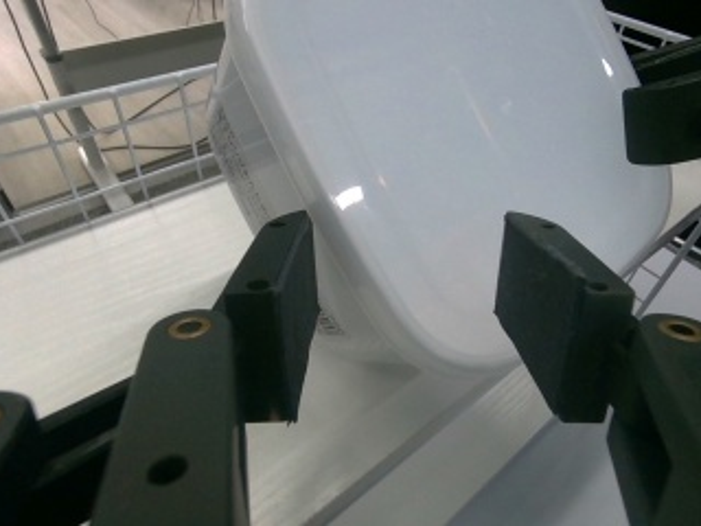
Verify: point 42,382 has smaller depth from the camera than point 384,496.
Yes.
How far is point 7,82 from where the picture was taken? Tell me briefly.
I'd estimate 200.2cm.
Is point 605,481 or is point 1,84 the farther one from the camera? Tell me briefly.
Point 1,84, by depth.
i need the depth for point 621,202
Tell me briefly.
The camera is 16.1cm from point 621,202.
Work out how far point 539,404 is from the camera's viewpoint. Tell me briefly.
35.2cm from the camera.
